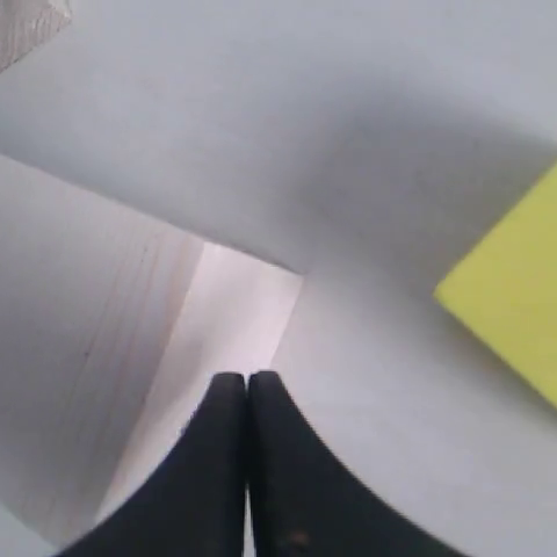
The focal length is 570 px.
The yellow cube at 549,315 lies to the gripper's right.
To line the gripper up with the large pale wooden cube at 69,337, it needs to move 42 mm to the left.
For the fingertips to be even with the large pale wooden cube at 69,337, the arm must advance 22 mm.
In the gripper frame, the vertical correction needed to align with the yellow cube at 549,315 is 22 mm up.
